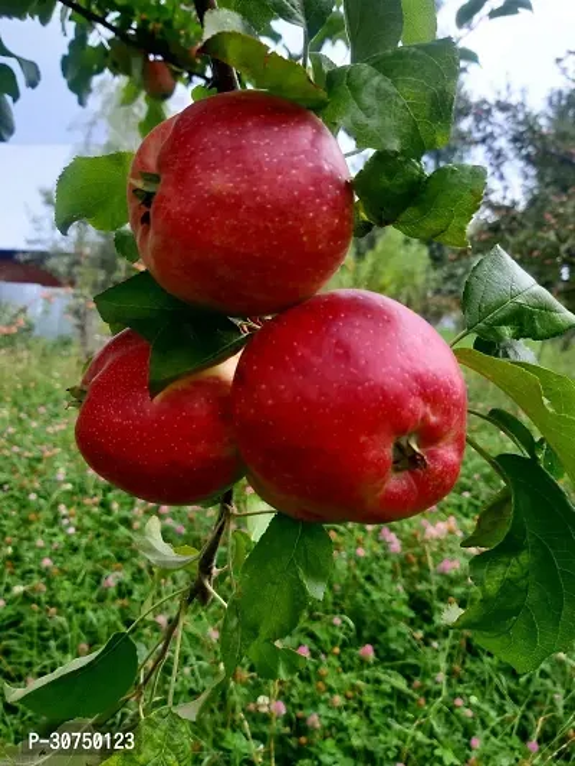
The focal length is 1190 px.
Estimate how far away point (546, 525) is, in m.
0.403
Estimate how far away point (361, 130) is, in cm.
35.7
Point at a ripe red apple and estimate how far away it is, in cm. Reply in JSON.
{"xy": [350, 411], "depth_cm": 36.1}
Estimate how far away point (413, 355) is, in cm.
37.2
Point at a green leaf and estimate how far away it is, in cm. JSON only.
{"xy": [275, 587], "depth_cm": 41.6}
